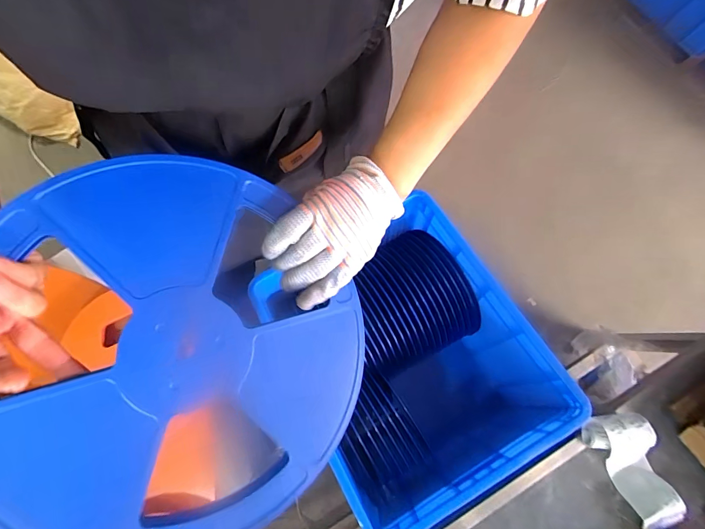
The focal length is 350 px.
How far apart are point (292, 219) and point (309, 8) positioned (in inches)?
6.03

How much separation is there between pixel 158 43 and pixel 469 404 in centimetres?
103.1

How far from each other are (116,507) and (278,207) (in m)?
0.269

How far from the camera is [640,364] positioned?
105.5 cm

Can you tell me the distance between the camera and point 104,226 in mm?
272

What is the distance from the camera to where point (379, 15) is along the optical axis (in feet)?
0.729

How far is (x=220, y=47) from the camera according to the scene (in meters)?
0.197

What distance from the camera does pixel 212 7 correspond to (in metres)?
0.173

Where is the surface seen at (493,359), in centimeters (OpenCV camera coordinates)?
(35.8, 24.7, 92.6)

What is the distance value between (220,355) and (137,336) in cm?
6.6

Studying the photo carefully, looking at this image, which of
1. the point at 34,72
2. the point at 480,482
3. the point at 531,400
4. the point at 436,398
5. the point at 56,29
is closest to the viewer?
the point at 56,29

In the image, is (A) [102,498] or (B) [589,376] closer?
(A) [102,498]

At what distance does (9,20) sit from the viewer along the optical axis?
17.9cm

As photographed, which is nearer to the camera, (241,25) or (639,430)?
(241,25)

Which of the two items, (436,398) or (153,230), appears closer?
(153,230)

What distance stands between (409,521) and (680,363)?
78.0cm

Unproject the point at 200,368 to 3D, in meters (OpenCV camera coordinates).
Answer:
(-0.128, 0.087, 0.285)

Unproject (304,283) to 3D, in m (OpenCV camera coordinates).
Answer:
(-0.046, 0.018, 0.330)

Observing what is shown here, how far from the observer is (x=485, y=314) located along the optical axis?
0.848 m

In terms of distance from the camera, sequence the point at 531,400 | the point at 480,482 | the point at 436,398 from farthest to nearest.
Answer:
the point at 436,398, the point at 531,400, the point at 480,482

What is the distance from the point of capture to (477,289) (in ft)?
2.698

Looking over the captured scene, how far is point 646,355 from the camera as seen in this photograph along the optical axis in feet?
3.305

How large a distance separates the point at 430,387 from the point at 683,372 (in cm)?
59.7
